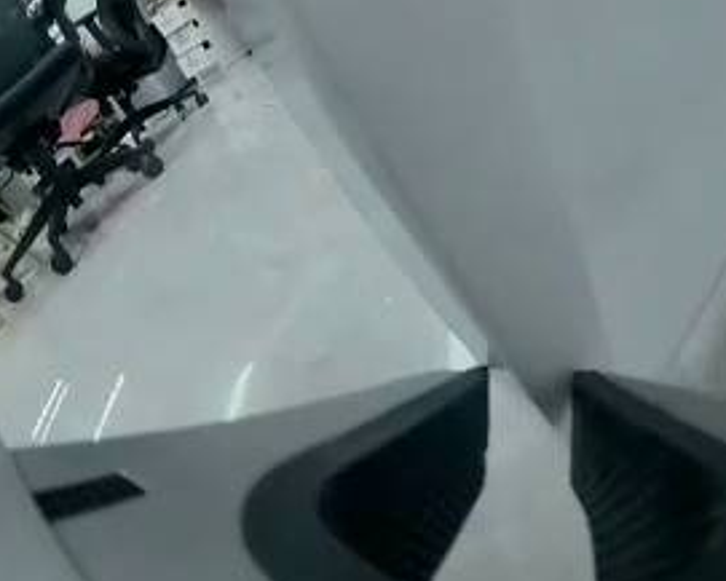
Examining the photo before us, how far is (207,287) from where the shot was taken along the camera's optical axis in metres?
0.652

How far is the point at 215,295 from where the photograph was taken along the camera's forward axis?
61.9 cm

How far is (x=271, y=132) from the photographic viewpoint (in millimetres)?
1039

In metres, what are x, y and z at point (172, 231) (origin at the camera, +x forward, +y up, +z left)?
(0.901, 0.107, 0.406)

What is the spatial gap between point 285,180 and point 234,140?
50.3 centimetres

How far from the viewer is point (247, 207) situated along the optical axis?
0.771 meters

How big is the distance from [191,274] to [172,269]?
0.273 feet

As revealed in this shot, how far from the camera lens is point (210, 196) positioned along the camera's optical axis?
0.926 metres

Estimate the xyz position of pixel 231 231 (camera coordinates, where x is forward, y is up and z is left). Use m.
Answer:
(0.739, 0.093, 0.228)

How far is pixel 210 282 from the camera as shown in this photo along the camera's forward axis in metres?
0.658

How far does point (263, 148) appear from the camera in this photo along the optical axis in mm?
968

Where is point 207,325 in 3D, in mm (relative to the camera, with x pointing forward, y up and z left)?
(583, -50, 206)

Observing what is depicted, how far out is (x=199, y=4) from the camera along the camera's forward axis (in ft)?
9.374

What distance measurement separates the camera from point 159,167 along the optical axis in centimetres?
135.0
